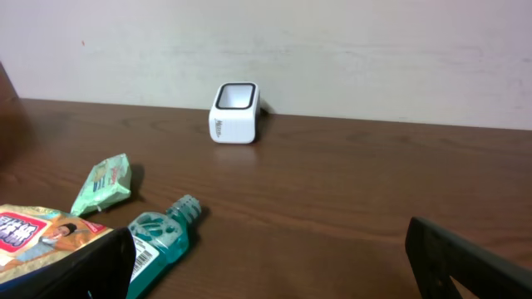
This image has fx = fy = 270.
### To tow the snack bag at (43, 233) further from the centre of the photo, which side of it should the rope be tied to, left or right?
left

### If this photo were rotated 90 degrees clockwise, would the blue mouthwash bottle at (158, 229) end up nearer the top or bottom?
top

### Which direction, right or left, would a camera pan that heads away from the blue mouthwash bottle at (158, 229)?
right

